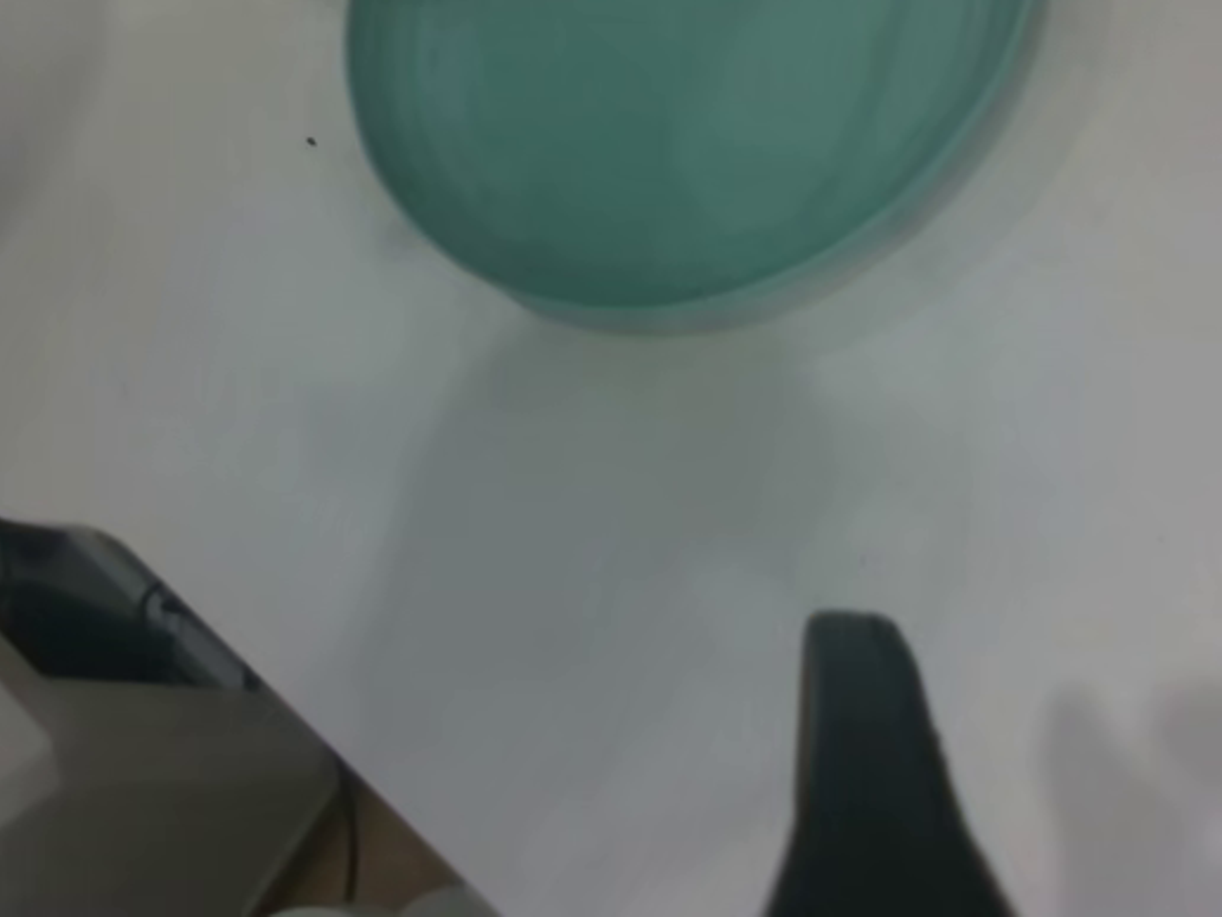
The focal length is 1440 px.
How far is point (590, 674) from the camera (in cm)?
38.0
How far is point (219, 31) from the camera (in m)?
0.482
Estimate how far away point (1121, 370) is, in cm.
35.0
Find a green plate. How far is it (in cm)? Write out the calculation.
Pixel: (659, 65)
Edges: (349, 48), (1017, 48)
Apparent size = 1017 - 349 = 668 px
Actual size ≈ 19.2 cm
Distance = focal length · actual size / apparent size = 1440 · 19.2 / 668 = 41.4 cm
